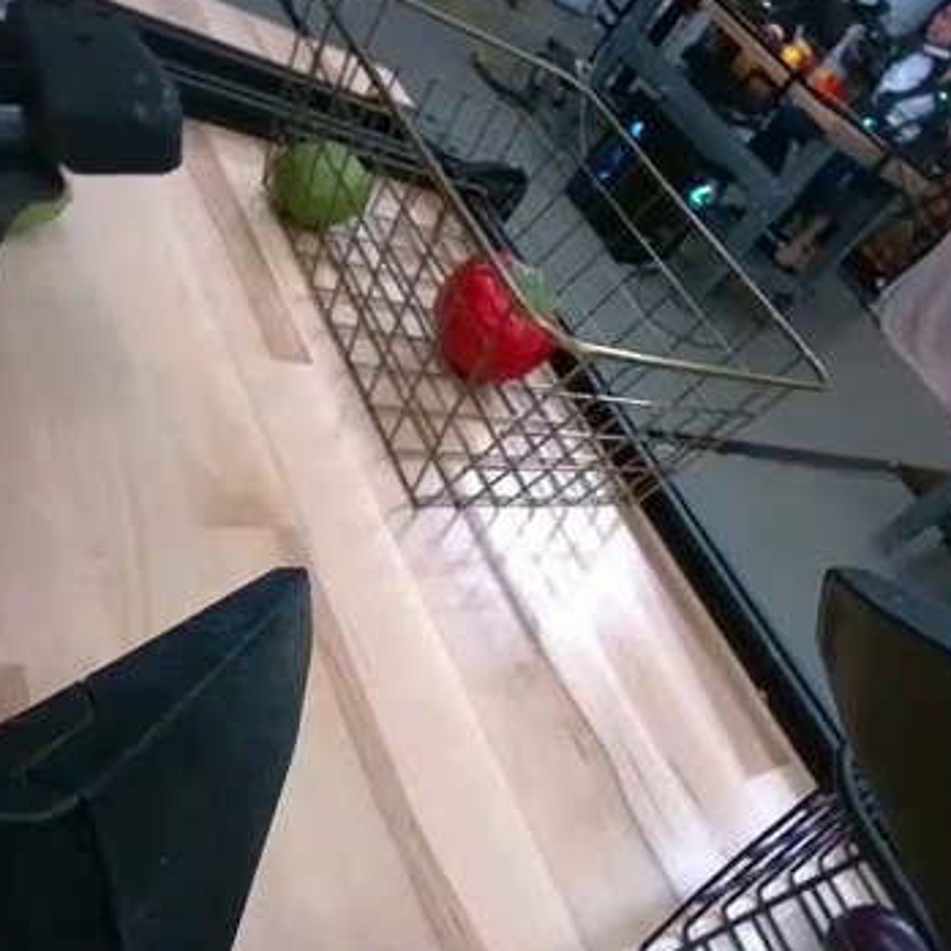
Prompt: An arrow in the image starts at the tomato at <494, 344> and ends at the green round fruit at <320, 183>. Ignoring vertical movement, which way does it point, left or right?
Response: left

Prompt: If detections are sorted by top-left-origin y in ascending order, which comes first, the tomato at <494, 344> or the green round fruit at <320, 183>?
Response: the green round fruit

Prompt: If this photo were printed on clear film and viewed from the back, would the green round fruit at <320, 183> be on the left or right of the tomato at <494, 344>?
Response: right

